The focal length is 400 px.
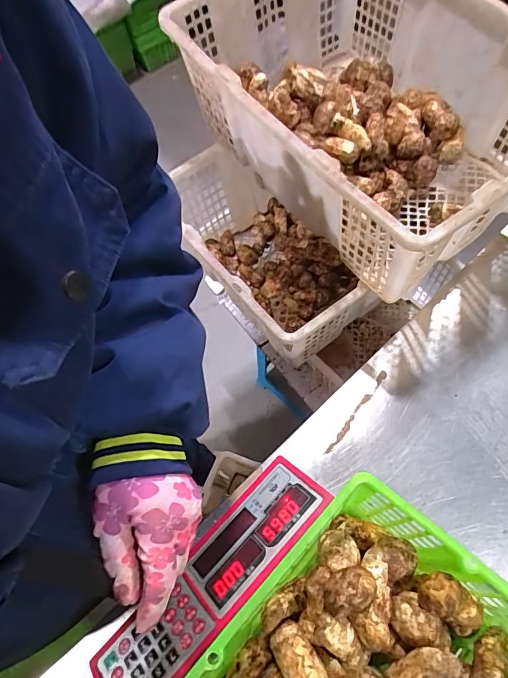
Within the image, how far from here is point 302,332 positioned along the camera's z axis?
0.55 meters

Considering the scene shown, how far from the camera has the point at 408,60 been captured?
0.72 metres

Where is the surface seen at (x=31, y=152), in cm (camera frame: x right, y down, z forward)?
(-8.7, -7.1, 18.9)

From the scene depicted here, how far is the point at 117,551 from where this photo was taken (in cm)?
27.4

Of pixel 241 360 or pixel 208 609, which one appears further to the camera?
pixel 241 360

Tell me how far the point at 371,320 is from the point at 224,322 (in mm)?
522

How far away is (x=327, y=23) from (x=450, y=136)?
318mm

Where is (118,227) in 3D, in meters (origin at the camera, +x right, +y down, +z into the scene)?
(-0.069, -0.055, 0.236)

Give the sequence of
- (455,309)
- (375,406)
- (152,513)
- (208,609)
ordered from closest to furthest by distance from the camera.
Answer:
(152,513) < (208,609) < (375,406) < (455,309)

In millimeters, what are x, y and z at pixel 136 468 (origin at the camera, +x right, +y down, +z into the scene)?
(-82, 94, 288)

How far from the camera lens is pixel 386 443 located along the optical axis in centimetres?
50.8

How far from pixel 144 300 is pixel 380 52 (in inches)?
28.80

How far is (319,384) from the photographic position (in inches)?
33.81

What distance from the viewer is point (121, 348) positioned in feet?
0.97

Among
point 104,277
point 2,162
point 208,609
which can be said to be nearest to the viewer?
point 2,162

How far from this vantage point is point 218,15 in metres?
0.64

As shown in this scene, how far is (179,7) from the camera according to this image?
0.60m

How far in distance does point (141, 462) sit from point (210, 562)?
21.0 centimetres

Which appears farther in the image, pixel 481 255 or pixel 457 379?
pixel 481 255

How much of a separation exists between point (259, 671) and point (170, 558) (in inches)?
5.80

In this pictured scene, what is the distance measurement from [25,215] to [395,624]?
1.193 feet

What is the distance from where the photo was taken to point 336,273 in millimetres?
738

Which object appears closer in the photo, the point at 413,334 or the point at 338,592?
the point at 338,592
